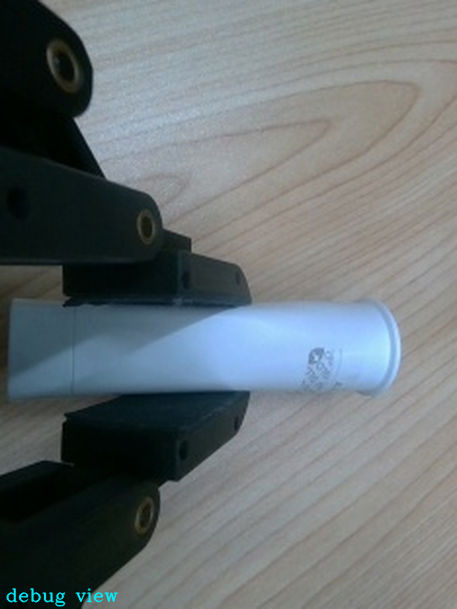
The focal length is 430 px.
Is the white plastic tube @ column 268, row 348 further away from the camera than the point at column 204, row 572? Nope
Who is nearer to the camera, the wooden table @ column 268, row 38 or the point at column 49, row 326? The point at column 49, row 326
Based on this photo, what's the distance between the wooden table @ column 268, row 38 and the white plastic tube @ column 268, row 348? Approx. 3.6 inches
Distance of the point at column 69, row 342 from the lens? Approx. 3.0 inches
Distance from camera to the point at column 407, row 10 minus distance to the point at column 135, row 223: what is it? Approx. 2.8 inches
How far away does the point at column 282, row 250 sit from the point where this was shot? Approx. 4.8 inches
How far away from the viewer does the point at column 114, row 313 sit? Approx. 3.1 inches
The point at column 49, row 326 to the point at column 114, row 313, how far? Approx. 0.4 inches
